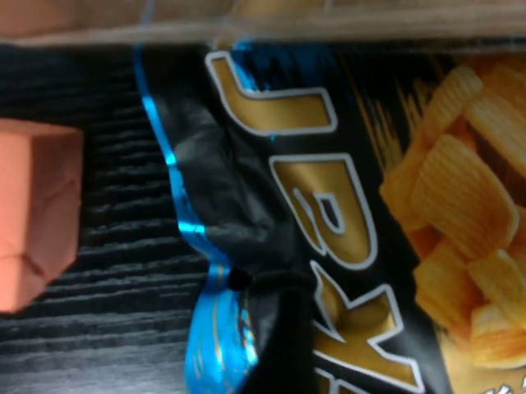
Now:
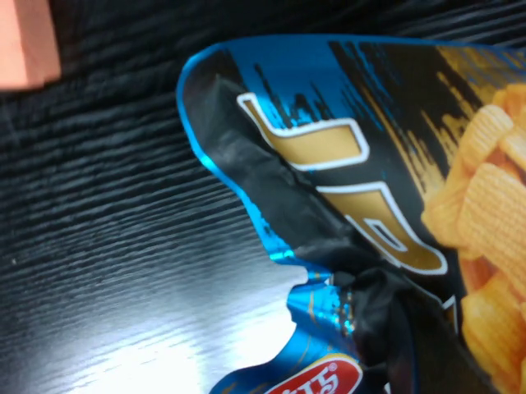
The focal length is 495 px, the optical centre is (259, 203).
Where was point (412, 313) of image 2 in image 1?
on the gripper
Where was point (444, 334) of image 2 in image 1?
on the gripper
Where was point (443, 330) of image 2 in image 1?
on the gripper
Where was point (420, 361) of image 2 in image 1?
on the gripper
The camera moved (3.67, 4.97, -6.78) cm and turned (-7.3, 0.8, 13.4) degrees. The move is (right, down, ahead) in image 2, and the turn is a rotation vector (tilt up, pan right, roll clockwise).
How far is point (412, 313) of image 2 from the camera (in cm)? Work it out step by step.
In image 1: it moves with the camera, so can't triangulate
Depth by eye ≈ 9.9 cm
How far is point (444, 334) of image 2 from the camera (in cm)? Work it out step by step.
In image 1: it moves with the camera, so can't triangulate
Depth by eye ≈ 9.0 cm
